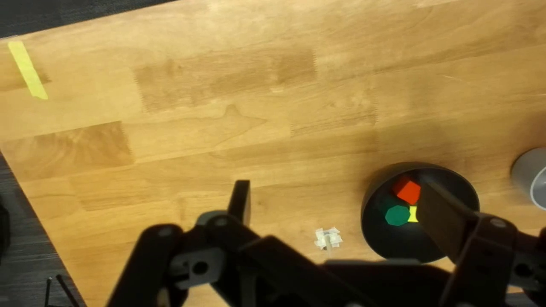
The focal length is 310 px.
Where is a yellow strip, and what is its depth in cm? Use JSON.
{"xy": [15, 46], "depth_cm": 47.0}
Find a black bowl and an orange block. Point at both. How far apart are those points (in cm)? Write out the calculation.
Black bowl: pixel (402, 241), depth ~ 50.3 cm
Orange block: pixel (406, 189), depth ~ 48.7 cm
Difference in the image plane ~ 8.6 cm
Depth difference = 50.3 - 48.7 = 1.6 cm
Straight-line distance = sqrt(difference in the image plane**2 + depth difference**2) = sqrt(8.6**2 + 1.6**2) = 8.7 cm
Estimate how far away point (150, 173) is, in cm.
53.8
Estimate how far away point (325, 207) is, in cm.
54.3
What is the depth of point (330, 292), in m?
0.07
